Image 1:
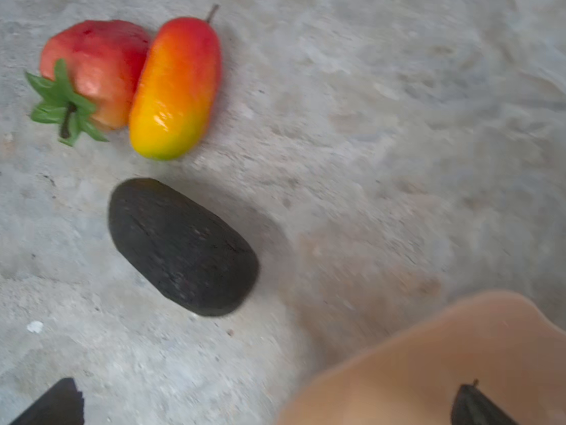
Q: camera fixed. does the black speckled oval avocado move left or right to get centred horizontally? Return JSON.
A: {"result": "right"}
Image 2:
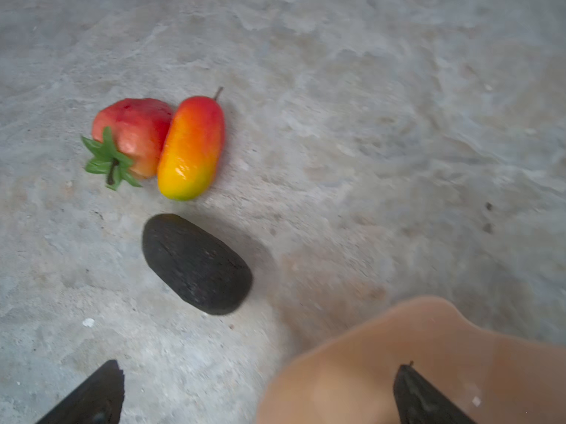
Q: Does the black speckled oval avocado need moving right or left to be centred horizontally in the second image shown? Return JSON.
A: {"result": "right"}
